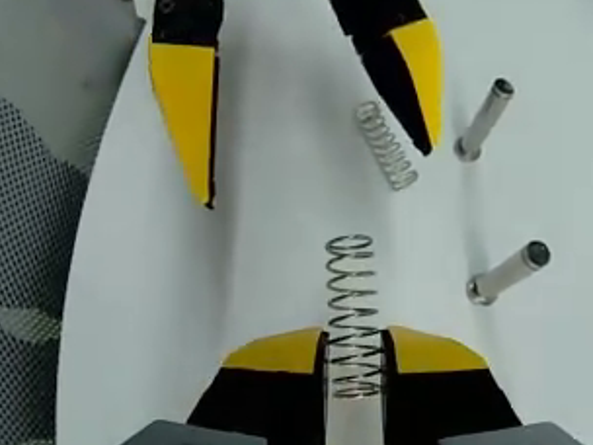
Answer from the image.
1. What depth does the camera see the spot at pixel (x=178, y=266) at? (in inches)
The camera is 7.7 in from the spot at pixel (x=178, y=266).
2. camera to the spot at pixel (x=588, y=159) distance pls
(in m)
Maybe 0.222 m.
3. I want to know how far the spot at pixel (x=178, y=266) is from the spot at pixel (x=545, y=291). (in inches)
Around 7.4 in, point to point.
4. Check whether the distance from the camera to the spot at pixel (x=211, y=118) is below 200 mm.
yes
